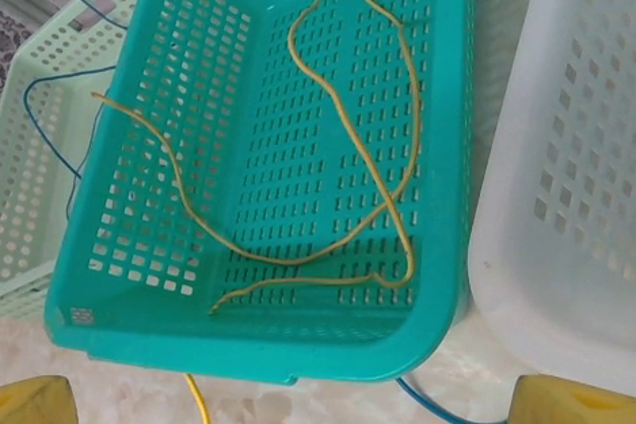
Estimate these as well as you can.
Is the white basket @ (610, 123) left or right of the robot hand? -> Right
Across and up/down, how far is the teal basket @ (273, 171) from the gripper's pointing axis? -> Left: 0.012 m, then down: 0.081 m
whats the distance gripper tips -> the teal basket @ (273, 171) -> 0.309 m
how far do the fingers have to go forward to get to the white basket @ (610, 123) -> 0.129 m
